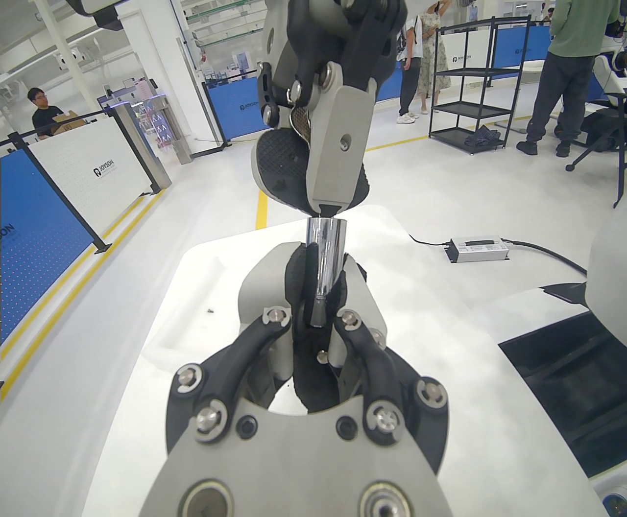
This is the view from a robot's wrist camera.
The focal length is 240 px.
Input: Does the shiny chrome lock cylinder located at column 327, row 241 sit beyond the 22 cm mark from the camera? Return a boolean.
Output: False
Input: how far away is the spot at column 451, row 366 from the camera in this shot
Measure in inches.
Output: 12 in.
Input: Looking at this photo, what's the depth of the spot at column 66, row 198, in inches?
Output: 81 in.
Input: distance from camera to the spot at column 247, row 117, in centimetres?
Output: 454 cm.
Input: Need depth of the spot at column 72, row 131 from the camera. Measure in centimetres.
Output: 218 cm.
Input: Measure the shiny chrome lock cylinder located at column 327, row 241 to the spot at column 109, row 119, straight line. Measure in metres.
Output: 3.96 m.
